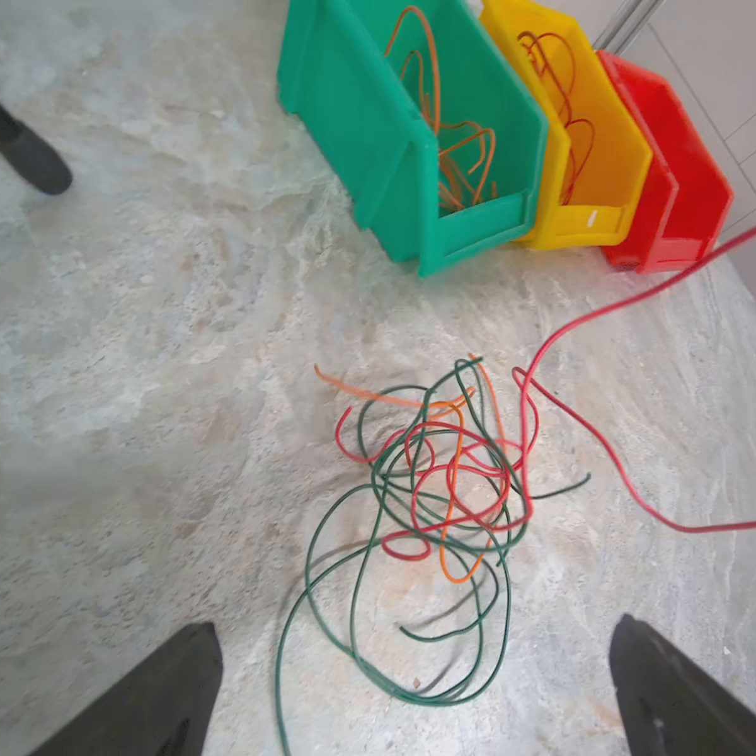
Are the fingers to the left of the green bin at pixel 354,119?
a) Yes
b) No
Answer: b)
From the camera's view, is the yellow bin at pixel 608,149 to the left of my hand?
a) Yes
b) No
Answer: b)
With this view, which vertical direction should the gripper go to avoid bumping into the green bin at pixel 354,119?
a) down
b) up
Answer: a)
